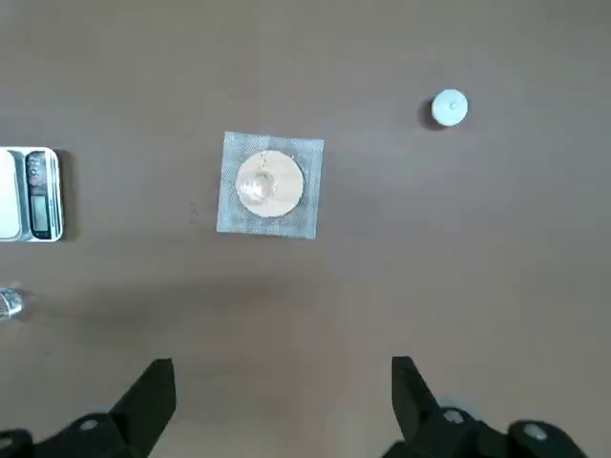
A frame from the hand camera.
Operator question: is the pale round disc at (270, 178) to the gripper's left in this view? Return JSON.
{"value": true}
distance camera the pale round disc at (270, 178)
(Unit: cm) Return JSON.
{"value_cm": 45.9}
